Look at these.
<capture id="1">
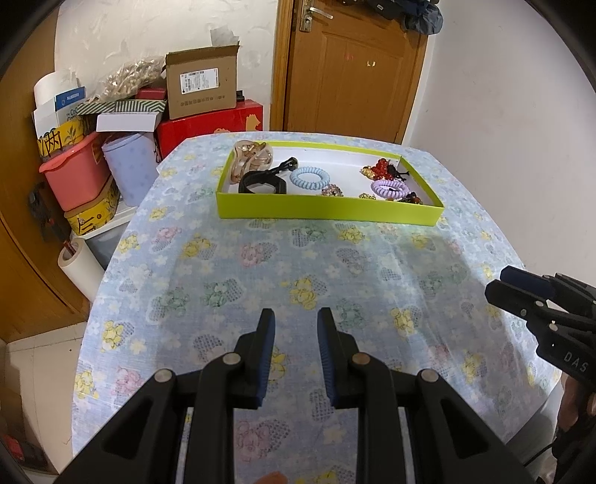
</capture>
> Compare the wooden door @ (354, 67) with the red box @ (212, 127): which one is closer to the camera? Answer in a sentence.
The nearer one is the red box.
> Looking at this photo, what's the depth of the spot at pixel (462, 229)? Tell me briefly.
Looks like 276 mm.
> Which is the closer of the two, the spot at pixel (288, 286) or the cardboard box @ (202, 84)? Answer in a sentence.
That would be the spot at pixel (288, 286).
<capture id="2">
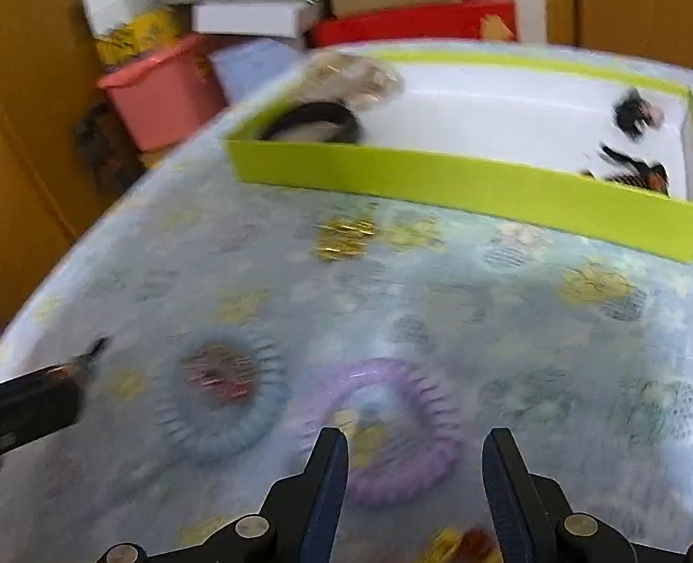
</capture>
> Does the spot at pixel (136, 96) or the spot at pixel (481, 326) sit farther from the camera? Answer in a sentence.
The spot at pixel (136, 96) is the more distant one.
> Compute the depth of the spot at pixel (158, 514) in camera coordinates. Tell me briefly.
Depth: 139 mm.
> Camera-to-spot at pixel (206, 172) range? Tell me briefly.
About 321 mm.
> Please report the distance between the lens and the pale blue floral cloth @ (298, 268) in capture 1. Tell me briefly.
Roughly 205 mm from the viewpoint.
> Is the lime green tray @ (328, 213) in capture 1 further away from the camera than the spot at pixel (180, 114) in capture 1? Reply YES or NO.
NO
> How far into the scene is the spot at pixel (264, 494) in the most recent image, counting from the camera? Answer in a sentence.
Its depth is about 136 mm.
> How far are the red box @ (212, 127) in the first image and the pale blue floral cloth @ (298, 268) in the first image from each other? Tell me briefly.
approx 735 mm
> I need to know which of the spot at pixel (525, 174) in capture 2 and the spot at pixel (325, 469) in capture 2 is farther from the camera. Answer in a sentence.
The spot at pixel (525, 174) in capture 2, it's more distant.
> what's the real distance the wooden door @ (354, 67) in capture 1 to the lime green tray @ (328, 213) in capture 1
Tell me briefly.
Around 1057 mm, point to point.
